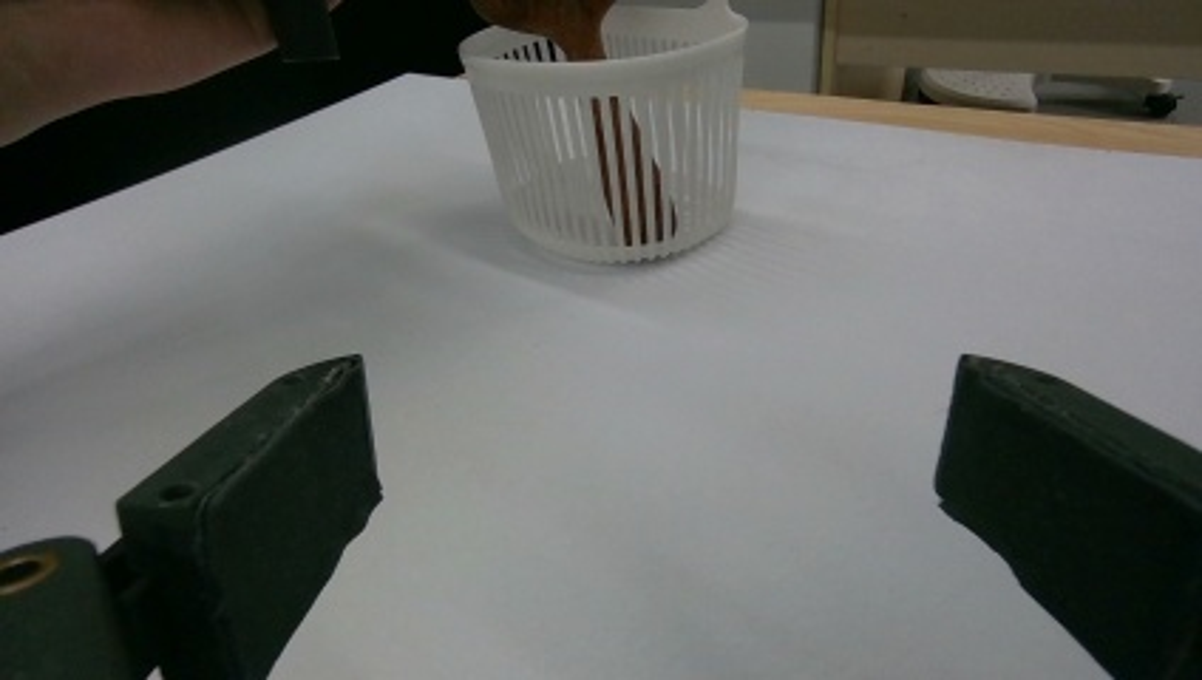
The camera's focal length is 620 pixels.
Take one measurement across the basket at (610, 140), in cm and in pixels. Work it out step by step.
Real span ≈ 11.6 cm
Opposite edges: (485, 137), (738, 129)
Span in pixels = sqrt((738 - 485)^2 + (137 - 129)^2) = 253 px
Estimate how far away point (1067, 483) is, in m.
0.071
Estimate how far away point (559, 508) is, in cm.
19.3
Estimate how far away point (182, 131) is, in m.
0.631
